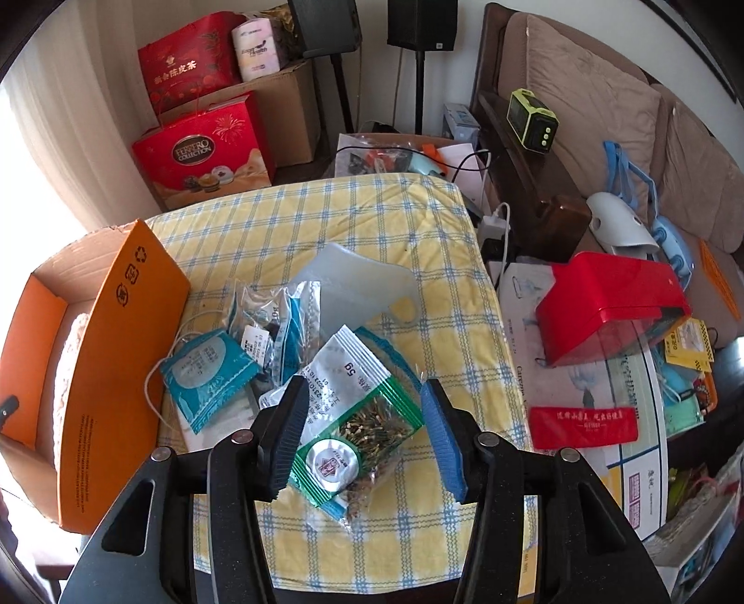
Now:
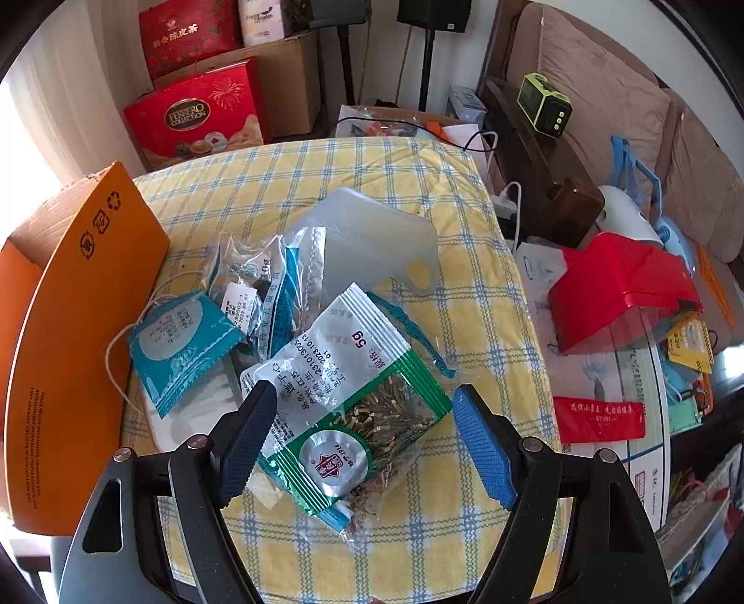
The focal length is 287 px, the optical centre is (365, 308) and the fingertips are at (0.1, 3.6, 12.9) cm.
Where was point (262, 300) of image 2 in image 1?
[273, 340]
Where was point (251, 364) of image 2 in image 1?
[267, 390]
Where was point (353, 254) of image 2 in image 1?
[344, 302]
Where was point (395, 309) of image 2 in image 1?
[382, 341]
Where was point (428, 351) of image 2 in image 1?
[408, 376]
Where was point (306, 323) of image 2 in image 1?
[308, 357]
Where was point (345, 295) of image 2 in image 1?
[338, 334]
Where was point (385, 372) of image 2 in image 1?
[370, 394]
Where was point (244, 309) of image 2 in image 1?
[259, 347]
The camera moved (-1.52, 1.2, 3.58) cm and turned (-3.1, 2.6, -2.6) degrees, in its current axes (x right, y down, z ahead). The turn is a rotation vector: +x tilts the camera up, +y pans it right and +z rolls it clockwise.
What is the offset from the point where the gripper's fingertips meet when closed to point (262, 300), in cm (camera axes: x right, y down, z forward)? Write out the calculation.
Match in image 1: (273, 340)
Lens distortion: too large to triangulate
Depth ≈ 13.7 cm
Right of the camera ≈ -5.2 cm
Down from the camera ≈ -0.4 cm
From the fingertips = (right, down, depth) − fingertips = (-5.2, -0.4, 13.7) − (0.1, 3.6, 12.9) = (-5.3, -4.0, 0.8) cm
If I closed now, would that point be between the fingertips? no
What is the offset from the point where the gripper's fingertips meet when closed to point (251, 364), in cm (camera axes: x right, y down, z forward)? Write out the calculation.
Match in image 1: (267, 390)
Lens distortion: small
Corrected for the turn = (267, 390) rotated by (3.1, -2.6, 2.6) degrees = (250, 370)
Parallax in y = 370 − 364 = 6 px, too small to triangulate
Depth ≈ 13.9 cm
Right of the camera ≈ -5.9 cm
Down from the camera ≈ 2.9 cm
From the fingertips = (right, down, depth) − fingertips = (-5.9, 2.9, 13.9) − (0.1, 3.6, 12.9) = (-6.0, -0.7, 1.0) cm
If I closed now, would that point be between the fingertips? no
